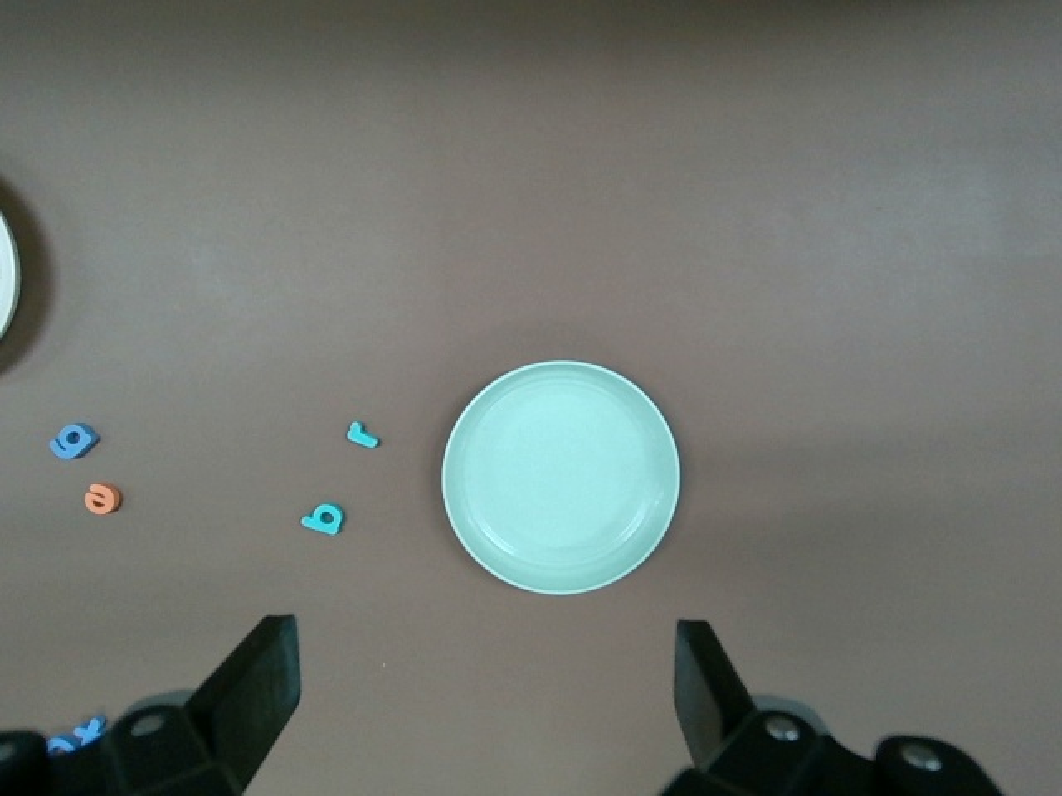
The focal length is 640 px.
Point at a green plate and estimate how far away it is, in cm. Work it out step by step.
Position in the image: (561, 455)
Endpoints: (443, 477), (679, 477)
Size in the image = 679 - 443 = 236 px
Physical size ≈ 19.7 cm
Depth = focal length * physical size / size in the image = 640 * 19.7 / 236 = 53.4 cm
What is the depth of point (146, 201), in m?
0.531
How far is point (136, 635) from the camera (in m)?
0.566
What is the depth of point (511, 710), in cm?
57.9
